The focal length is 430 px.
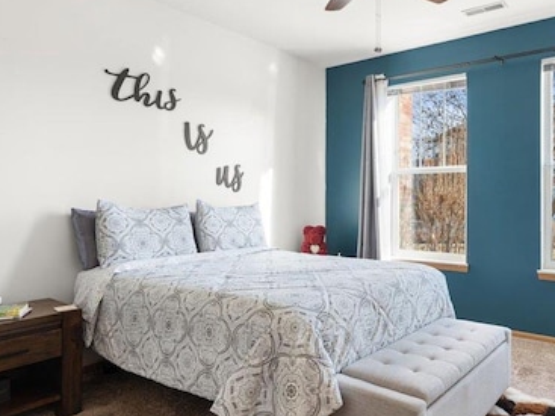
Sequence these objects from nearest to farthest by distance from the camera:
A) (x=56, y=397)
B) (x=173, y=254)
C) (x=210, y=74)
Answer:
1. (x=56, y=397)
2. (x=173, y=254)
3. (x=210, y=74)

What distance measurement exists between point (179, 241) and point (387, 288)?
165 cm

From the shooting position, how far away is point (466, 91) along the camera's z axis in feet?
12.5

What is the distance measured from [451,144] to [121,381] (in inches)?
133

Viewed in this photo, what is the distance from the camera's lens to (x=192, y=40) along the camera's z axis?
151 inches

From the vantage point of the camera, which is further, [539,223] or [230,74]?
[230,74]

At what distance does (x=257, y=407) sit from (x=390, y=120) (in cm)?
342

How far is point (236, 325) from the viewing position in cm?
202

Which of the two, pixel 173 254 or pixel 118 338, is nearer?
pixel 118 338

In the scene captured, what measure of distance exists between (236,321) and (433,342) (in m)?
1.00

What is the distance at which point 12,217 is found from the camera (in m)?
2.97

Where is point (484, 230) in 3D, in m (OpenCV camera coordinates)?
(1.89, 0.21, 3.70)

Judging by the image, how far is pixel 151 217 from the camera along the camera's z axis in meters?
3.25

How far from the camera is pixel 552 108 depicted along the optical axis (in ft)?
11.0

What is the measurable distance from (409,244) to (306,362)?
2.99 metres

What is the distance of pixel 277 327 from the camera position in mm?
1856

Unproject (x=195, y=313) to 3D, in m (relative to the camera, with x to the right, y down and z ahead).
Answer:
(-0.38, 0.52, 2.24)

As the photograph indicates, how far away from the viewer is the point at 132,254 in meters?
3.02

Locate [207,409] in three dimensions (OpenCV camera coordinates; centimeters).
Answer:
(-37, 114, 257)

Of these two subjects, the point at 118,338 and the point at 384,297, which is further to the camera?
the point at 118,338

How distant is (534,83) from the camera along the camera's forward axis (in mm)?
3370

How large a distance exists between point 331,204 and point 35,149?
114 inches

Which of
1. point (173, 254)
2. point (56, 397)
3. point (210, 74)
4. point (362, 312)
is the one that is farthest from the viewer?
point (210, 74)
